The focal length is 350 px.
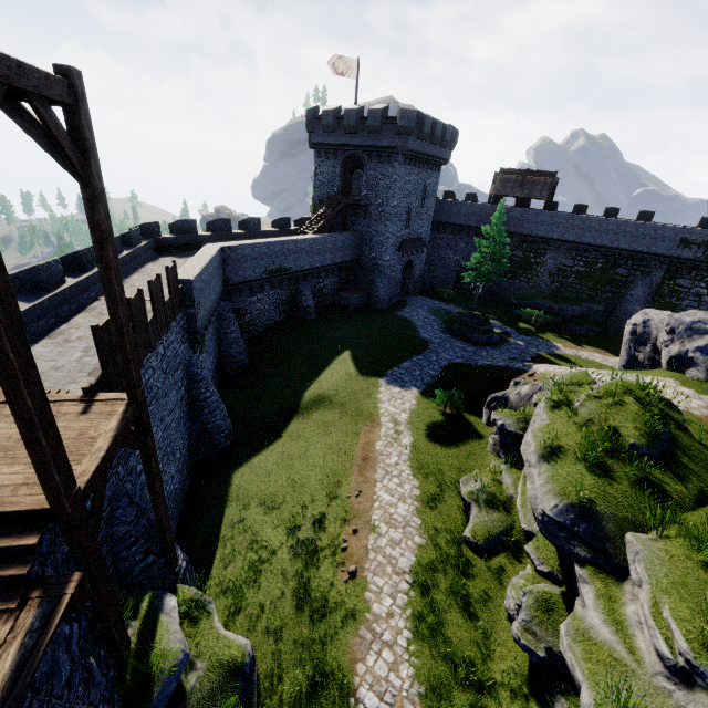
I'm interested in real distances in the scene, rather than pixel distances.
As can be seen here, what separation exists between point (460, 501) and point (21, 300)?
56.4ft

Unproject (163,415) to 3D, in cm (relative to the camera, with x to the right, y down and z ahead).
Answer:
(-714, 230, 1325)

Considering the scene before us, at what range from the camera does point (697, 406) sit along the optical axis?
1504cm

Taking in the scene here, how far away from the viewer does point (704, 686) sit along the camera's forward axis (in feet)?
19.1

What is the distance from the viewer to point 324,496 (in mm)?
15102

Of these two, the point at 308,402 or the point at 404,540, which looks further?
the point at 308,402

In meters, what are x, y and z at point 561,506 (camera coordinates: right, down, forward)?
(5.36, 3.93, 9.16)

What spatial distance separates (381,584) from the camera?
431 inches

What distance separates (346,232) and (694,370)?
88.1 ft

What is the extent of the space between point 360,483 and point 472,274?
27.7 m

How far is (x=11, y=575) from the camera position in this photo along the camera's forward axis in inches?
191

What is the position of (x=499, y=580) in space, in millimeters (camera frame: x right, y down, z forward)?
(4662, 7249, 11344)

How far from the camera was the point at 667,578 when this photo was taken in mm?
7129

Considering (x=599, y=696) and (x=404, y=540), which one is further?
(x=404, y=540)

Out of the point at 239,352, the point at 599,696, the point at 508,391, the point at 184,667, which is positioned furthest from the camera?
the point at 239,352

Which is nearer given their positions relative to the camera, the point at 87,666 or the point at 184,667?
the point at 87,666

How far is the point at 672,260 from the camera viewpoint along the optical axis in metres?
33.2

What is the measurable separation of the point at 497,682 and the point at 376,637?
307 cm

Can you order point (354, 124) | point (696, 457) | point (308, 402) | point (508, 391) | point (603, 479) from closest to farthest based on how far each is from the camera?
point (603, 479) → point (696, 457) → point (508, 391) → point (308, 402) → point (354, 124)

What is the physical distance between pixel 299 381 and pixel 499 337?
17137mm

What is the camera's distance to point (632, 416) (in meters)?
10.8

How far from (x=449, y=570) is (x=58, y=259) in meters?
17.7

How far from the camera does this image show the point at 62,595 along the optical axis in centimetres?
495
